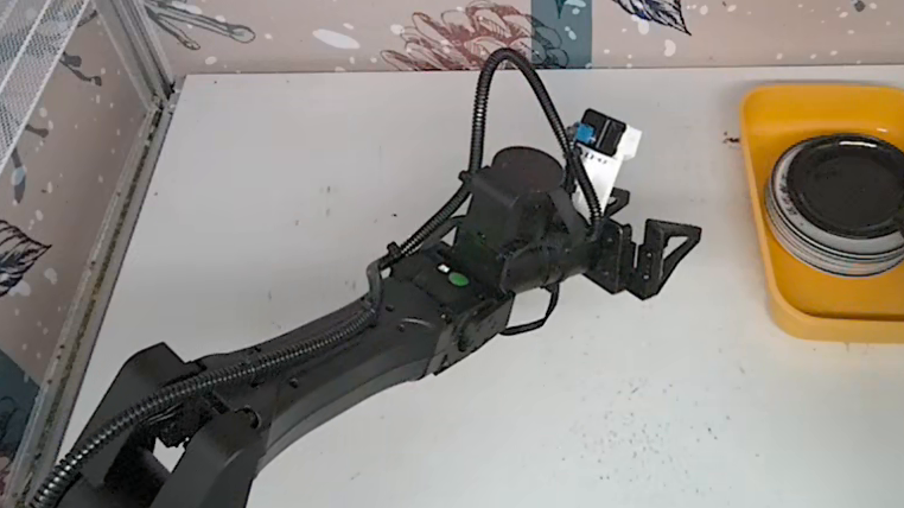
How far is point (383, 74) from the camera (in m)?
1.247
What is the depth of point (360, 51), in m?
1.241
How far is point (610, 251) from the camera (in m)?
0.722
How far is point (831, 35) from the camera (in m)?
1.221
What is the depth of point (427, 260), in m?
0.670
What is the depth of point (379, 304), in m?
0.582
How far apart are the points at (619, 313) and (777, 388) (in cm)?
18.7
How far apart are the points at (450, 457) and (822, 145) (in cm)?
56.5
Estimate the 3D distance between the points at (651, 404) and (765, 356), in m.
0.147
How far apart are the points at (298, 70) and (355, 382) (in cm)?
80.9
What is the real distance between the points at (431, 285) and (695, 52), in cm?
72.3
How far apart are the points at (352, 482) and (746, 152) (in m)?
0.585
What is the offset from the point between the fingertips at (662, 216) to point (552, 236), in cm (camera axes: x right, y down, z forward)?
-10.6, 0.9, -10.0
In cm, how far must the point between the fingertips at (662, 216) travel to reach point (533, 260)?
17.1
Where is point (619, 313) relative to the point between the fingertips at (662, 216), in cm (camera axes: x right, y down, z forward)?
-2.1, 12.4, 17.6
